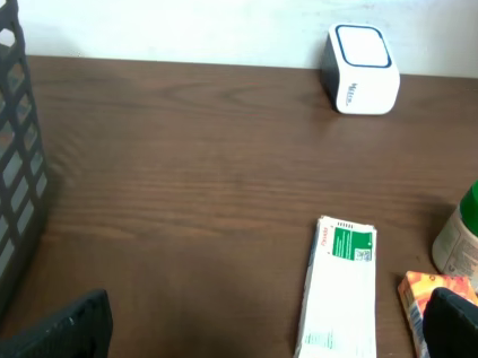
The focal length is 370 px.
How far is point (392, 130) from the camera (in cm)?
50.7
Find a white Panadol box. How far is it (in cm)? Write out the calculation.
Pixel: (337, 333)
Endpoints: (304, 293), (374, 303)
Size in the image = √((374 - 304)² + (303 - 293)²) = 71 px
Physical size ≈ 5.3 cm
Depth = focal length × physical size / size in the image = 370 × 5.3 / 71 = 27.6 cm
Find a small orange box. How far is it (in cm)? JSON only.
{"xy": [419, 284], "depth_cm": 28.6}
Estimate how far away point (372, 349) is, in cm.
24.9
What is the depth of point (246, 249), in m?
0.331
